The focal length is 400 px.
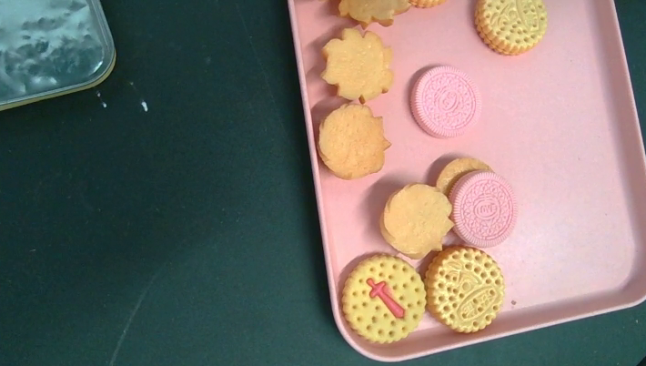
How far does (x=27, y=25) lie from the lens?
0.198m

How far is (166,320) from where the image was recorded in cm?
20.3

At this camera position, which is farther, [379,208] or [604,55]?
[604,55]

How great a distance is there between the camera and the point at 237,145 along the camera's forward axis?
0.720ft

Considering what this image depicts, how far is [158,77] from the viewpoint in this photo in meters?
0.214

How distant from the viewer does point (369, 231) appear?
0.745 feet

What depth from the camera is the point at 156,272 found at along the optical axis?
0.204m

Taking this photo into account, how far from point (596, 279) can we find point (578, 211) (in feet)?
0.145

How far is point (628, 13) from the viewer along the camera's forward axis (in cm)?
28.5

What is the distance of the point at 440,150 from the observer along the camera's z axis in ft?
0.792

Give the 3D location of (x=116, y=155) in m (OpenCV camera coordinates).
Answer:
(-0.110, -0.015, 0.206)

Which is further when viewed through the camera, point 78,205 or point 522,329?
point 522,329

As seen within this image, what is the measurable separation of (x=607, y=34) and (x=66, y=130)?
34.0 cm

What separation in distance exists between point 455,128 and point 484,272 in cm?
8.5

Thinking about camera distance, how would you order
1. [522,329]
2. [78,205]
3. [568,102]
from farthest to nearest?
[568,102], [522,329], [78,205]

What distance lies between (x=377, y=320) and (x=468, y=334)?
0.183ft

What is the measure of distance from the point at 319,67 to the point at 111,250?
151 millimetres

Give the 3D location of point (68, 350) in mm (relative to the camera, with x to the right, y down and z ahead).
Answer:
(-128, 84, 192)

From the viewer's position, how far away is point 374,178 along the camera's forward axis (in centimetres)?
23.1

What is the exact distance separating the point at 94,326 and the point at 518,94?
0.281 meters

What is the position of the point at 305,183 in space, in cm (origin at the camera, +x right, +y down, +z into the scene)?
(-1.0, 0.0, 22.5)

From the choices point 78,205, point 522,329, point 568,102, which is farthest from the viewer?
point 568,102
